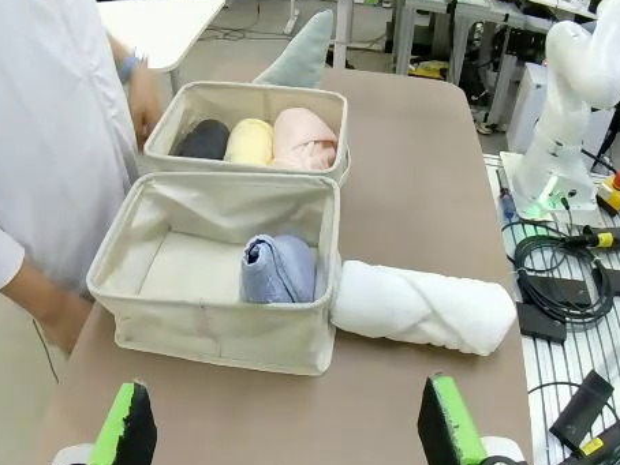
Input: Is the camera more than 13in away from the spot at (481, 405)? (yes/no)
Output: Yes
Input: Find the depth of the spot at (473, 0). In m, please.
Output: Depth: 2.043m.
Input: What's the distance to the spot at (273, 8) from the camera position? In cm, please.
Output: Maybe 398.2cm.
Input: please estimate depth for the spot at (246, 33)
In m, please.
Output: The camera is 3.582m from the spot at (246, 33).
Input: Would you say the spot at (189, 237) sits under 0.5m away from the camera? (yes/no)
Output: No
